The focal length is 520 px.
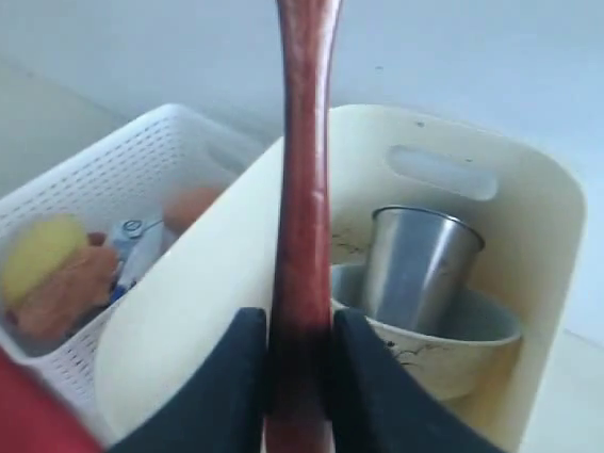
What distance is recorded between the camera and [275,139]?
451 millimetres

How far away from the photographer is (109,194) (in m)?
0.448

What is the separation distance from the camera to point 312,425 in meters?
0.104

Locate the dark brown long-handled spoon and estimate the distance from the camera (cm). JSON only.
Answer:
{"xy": [304, 178], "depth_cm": 10.2}

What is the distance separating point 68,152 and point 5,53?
251 mm

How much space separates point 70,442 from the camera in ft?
1.110

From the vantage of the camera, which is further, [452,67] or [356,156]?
[356,156]

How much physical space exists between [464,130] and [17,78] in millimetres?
602

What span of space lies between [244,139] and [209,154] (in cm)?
5.7

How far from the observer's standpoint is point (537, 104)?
296 mm

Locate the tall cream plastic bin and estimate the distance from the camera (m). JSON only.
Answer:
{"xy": [192, 329], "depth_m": 0.298}

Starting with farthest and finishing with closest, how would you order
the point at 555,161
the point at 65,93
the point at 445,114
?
the point at 65,93 → the point at 445,114 → the point at 555,161

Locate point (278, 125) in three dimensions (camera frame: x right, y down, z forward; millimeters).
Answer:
(-20, -85, 439)

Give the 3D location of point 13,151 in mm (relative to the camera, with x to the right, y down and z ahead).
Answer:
(-314, -81, 569)

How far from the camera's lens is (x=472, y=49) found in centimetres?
29.8

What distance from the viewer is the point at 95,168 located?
1.398 feet

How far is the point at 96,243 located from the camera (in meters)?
0.425

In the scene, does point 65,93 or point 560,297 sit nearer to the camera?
point 560,297

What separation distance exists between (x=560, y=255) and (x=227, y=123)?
308mm

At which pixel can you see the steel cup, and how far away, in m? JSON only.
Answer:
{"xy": [420, 263], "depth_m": 0.326}
